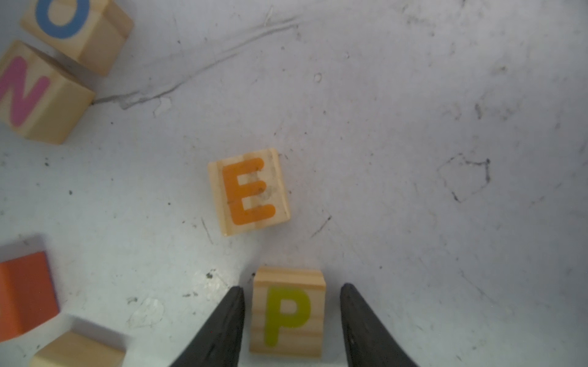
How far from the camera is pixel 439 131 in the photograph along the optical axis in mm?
100

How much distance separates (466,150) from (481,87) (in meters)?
0.030

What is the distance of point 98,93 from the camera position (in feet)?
0.331

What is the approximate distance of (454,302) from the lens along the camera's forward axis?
0.098 metres

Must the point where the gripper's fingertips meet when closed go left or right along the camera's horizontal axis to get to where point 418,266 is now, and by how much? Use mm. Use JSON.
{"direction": "right", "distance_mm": 60}

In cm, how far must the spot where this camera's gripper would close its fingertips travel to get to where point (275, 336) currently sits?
1.6

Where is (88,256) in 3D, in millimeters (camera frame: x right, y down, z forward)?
(-97, 34, 99)

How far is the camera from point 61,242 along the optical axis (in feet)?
0.325

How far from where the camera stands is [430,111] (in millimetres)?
100

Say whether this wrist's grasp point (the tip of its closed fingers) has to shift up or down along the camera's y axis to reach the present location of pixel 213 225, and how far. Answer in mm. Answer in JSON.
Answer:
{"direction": "up", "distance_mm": 30}

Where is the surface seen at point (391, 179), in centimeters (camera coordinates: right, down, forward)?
(4.9, 0.0, 9.9)

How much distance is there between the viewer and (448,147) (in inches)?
3.93

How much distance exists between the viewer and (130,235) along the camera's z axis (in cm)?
9.9

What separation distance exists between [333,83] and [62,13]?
0.398 feet

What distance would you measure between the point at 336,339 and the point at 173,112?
0.128 m

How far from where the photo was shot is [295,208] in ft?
0.326

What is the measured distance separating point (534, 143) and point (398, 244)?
0.266 feet

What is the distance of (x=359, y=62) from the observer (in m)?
0.101

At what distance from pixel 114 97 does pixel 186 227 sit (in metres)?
0.069

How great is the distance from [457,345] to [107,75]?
208 mm

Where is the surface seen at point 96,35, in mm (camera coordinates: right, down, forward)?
(-84, -59, 89)

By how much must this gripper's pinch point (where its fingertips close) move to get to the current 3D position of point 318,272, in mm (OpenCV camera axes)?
(13, -11, 0)
